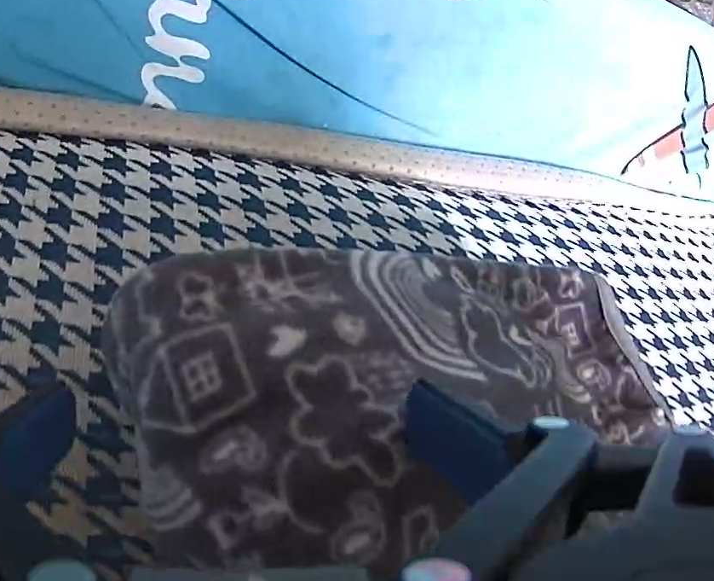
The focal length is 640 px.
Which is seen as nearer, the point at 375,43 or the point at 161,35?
the point at 161,35

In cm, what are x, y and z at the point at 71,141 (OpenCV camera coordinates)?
(-15.0, -7.9, 30.6)

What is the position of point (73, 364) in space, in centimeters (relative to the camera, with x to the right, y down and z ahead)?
(-10.8, 3.0, 22.7)

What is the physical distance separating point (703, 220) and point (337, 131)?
406 mm

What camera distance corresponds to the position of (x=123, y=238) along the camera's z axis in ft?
0.906

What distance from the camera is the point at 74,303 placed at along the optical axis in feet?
0.799

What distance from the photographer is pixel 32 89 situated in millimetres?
308

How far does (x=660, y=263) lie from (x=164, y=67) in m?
0.391

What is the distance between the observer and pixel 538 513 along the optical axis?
0.074 meters

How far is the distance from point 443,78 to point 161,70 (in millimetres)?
187

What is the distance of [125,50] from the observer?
32.2cm

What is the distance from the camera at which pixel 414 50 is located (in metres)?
0.391

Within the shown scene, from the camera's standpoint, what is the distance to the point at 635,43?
463 millimetres

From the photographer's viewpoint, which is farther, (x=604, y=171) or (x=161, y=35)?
(x=604, y=171)

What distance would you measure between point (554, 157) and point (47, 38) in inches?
14.77

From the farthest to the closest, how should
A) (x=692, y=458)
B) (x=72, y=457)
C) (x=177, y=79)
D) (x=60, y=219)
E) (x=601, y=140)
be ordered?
(x=601, y=140)
(x=177, y=79)
(x=60, y=219)
(x=72, y=457)
(x=692, y=458)

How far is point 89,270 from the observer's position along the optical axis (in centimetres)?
25.7
